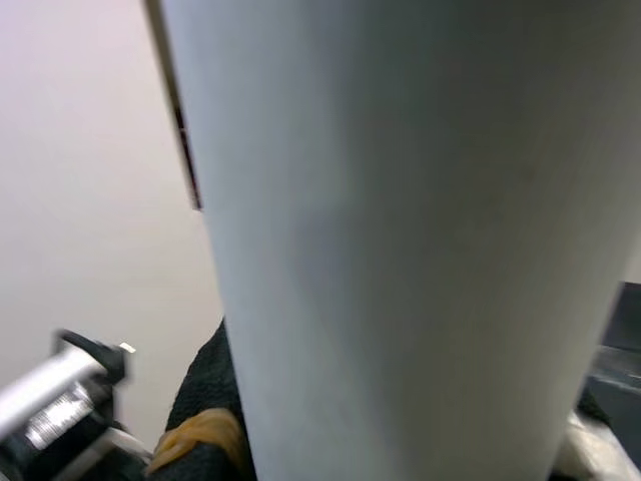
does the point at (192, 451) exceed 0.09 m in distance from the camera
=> no
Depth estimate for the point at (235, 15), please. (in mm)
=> 40
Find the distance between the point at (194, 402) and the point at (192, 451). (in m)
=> 0.008
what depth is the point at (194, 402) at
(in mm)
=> 66
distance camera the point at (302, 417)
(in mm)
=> 62
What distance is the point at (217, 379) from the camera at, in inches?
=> 2.7
